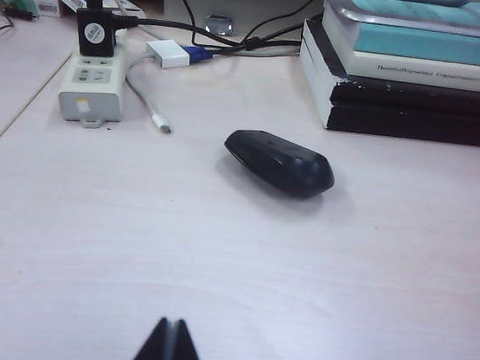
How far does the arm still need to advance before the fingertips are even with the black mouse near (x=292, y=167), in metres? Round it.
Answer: 0.20 m
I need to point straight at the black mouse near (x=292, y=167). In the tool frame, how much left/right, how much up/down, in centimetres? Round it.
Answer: 7 cm right / 7 cm down
